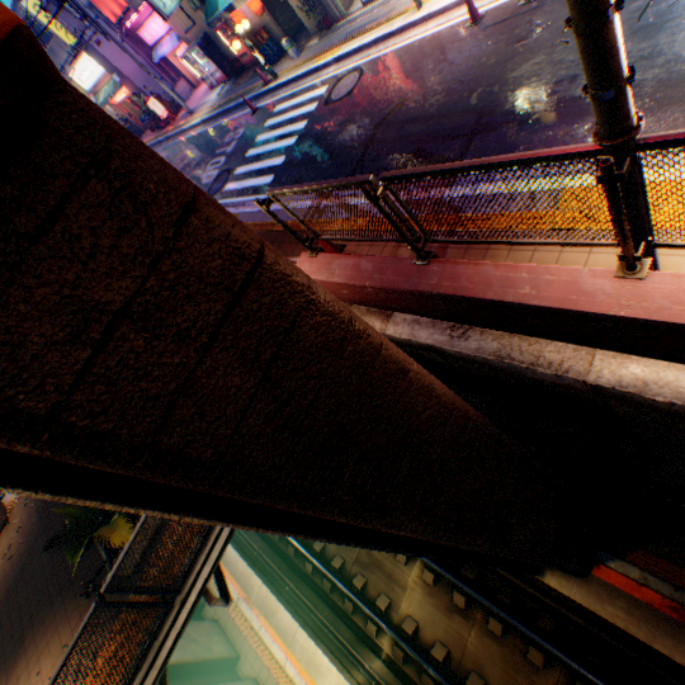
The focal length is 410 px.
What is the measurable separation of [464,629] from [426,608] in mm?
1124

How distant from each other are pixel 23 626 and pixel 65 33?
28241mm

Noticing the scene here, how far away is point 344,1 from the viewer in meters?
14.4

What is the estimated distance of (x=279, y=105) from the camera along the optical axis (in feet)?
50.4

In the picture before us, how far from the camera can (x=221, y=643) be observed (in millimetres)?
12851

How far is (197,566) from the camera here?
6.62m

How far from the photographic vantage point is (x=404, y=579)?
11.9m

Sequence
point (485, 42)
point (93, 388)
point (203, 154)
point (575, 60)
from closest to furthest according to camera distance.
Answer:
point (93, 388) → point (575, 60) → point (485, 42) → point (203, 154)

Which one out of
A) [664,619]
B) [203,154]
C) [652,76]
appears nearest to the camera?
[652,76]

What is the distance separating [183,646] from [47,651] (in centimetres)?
501

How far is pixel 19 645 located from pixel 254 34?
21545 millimetres

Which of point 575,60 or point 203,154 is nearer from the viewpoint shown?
point 575,60

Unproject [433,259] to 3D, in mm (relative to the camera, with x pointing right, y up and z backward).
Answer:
(1146, 1052, -4992)

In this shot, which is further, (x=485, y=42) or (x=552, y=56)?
(x=485, y=42)

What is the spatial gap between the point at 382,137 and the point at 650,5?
5.31 meters

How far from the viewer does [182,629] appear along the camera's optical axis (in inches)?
268

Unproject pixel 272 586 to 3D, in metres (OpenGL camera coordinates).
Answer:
(-2.21, -7.76, -13.44)

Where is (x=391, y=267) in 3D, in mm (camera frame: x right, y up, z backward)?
(672, 1033, -5422)

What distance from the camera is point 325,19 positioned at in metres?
14.7

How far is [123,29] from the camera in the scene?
2383 cm

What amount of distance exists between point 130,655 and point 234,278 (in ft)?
22.3

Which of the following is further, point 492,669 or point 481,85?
point 492,669

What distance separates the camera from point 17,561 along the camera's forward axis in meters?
10.6
